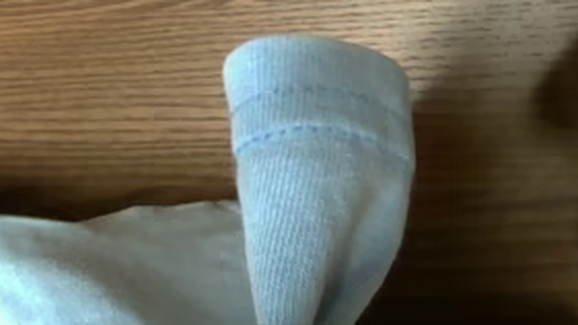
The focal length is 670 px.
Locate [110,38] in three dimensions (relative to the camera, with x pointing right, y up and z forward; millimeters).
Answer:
(-82, 57, 303)

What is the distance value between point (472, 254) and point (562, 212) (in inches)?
1.52

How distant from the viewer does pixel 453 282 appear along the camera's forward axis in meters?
0.279

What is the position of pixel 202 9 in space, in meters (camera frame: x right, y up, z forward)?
(-0.038, 0.067, 0.289)

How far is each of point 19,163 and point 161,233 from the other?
8.6 centimetres

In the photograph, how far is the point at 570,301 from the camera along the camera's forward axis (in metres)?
0.268

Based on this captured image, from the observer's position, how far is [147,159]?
30.8 centimetres

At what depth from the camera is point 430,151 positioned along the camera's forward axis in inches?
10.73

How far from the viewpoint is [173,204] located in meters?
0.308

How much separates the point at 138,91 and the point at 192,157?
0.129 ft

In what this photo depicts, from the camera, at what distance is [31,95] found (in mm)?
319

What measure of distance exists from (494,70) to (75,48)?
18.8 centimetres

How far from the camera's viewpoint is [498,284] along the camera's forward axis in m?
0.274

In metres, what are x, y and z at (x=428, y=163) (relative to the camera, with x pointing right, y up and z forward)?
(0.057, 0.000, 0.274)

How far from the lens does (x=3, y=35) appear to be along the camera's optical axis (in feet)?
1.044

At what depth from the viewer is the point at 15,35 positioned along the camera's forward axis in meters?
0.316
